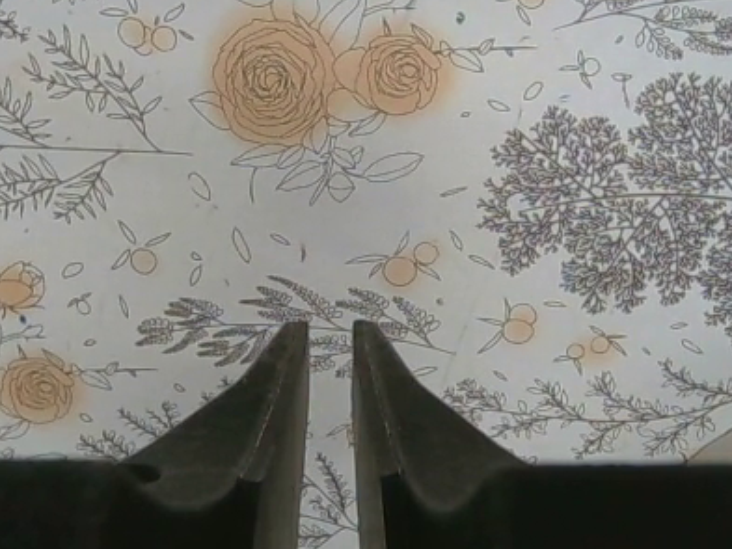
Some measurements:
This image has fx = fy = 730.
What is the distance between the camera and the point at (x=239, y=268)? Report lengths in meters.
About 0.25 m.
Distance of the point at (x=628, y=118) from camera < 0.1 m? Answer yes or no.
No.
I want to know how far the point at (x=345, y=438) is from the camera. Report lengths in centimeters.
About 27 cm.
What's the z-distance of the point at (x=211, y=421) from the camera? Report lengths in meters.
About 0.09 m.
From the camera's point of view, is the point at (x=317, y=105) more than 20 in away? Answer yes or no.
No.
